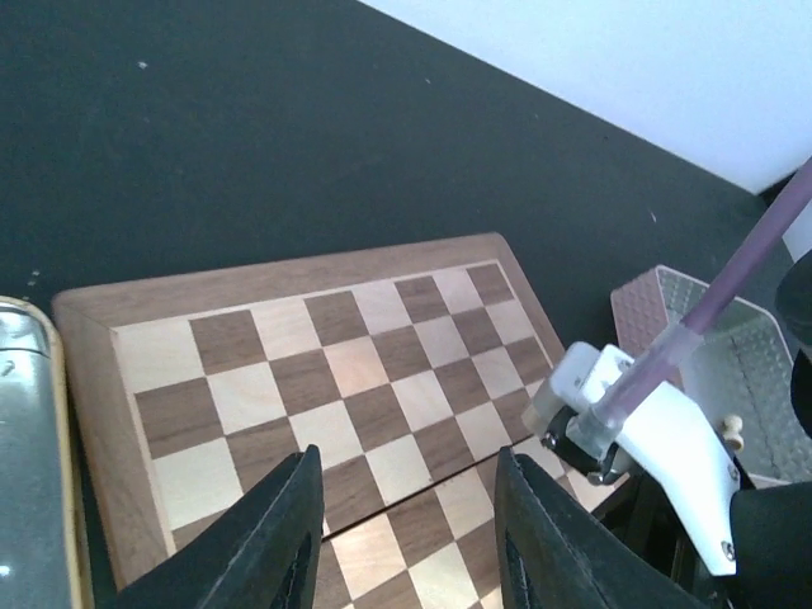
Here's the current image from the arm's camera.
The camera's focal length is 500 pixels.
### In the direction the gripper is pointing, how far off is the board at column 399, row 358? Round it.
17 cm or so.

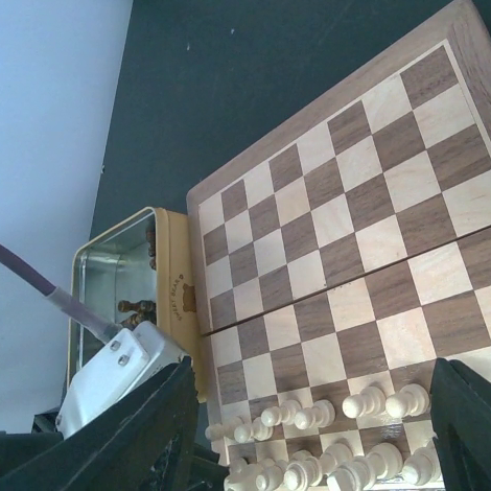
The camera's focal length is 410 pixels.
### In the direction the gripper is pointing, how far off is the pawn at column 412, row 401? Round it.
9 cm or so.

